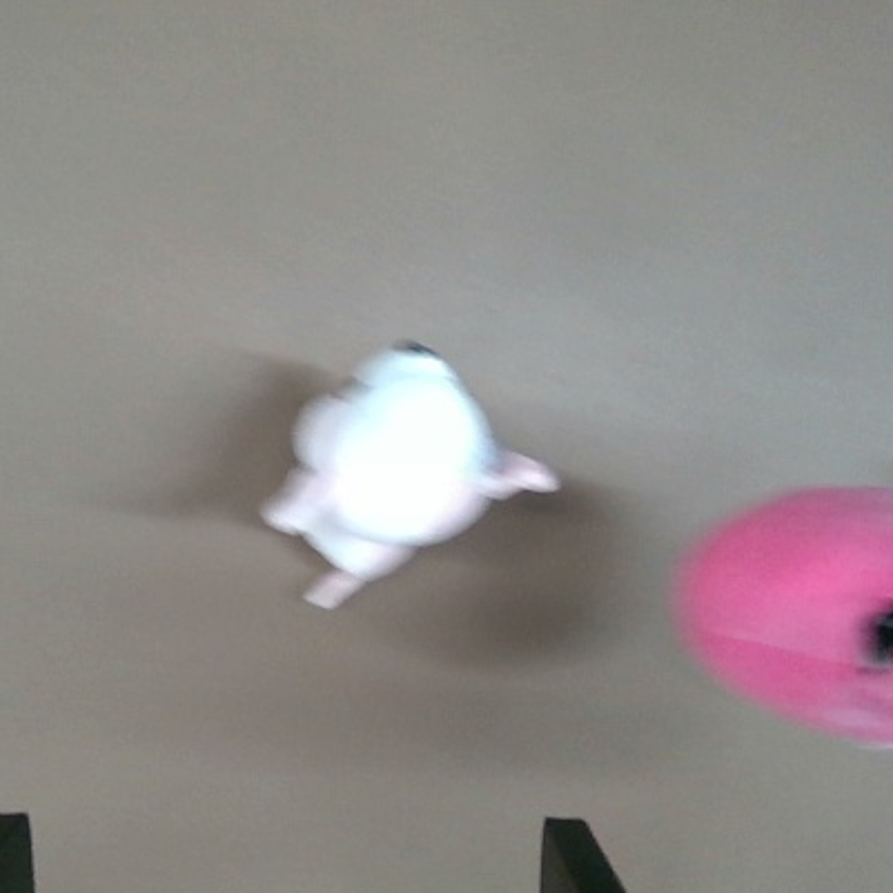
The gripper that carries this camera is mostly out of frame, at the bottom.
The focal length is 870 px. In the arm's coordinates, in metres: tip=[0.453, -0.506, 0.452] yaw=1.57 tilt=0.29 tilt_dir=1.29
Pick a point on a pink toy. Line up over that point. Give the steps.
Pink toy: at (871, 611)
Spot straight below the gripper: (147, 531)
Offset right in the image ≈ 0.320 m
Offset up in the image ≈ -0.018 m
Image right, in the arm's axes = (cos(yaw), sin(yaw)) = (cos(1.57), sin(1.57)) = (0.001, 1.000)
Image up, in the arm's axes = (-sin(yaw), cos(yaw)) = (-1.000, 0.001)
Move = offset right × image right + offset up × image up = 0.320 × (0.001, 1.000) + (-0.018) × (-1.000, 0.001) = (0.018, 0.320) m
New position = tip + move = (0.453, -0.506) + (0.018, 0.320) = (0.471, -0.186) m
Distance to move = √(0.018² + 0.320²) = 0.321 m
Lined up to begin with (within 0.02 m)? 0.321 ≥ 0.02, so no
